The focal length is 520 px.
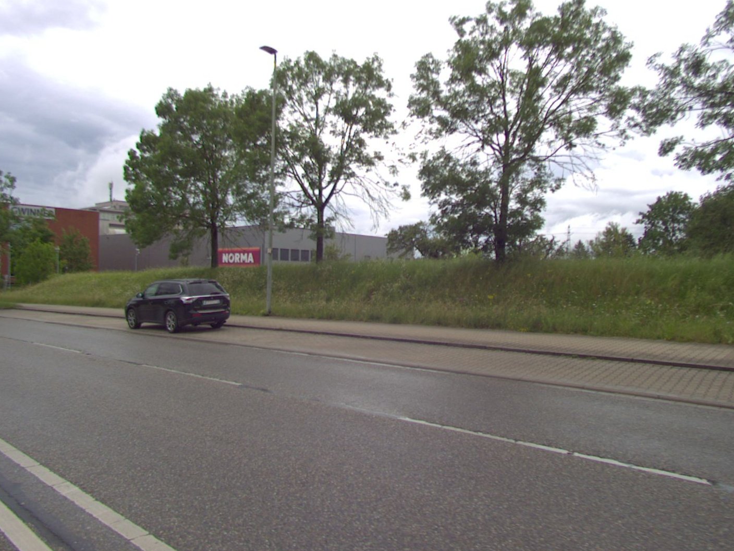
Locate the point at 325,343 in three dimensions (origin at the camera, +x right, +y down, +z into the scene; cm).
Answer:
(-108, 169, 1333)

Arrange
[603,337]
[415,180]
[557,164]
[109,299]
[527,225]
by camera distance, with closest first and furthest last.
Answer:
[603,337] → [527,225] → [415,180] → [557,164] → [109,299]

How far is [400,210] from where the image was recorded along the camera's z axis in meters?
28.9

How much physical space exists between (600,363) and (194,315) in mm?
11568

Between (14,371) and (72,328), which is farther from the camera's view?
(72,328)

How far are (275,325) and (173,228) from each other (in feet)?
57.8

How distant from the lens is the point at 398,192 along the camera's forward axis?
2934 centimetres

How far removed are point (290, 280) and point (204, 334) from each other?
34.5 feet

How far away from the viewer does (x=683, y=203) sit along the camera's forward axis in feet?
244

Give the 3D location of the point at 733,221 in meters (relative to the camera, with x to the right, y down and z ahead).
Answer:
(40.94, -5.85, 57.55)

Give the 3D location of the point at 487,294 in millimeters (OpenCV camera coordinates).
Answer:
(4099, 622, 17657)

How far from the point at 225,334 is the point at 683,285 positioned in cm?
1353

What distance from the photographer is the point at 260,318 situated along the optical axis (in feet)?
67.6

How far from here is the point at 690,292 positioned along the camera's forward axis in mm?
14397

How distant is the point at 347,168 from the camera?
23616 millimetres

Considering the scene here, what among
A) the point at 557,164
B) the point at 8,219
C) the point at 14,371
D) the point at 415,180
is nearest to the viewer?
the point at 14,371

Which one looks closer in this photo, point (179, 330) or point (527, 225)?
point (179, 330)

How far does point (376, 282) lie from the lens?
21.9 m

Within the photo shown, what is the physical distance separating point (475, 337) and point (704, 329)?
501 centimetres

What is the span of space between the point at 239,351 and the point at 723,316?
11679 mm

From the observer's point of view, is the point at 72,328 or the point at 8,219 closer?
the point at 72,328

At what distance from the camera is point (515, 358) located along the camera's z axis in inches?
408

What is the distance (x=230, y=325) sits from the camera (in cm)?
1806
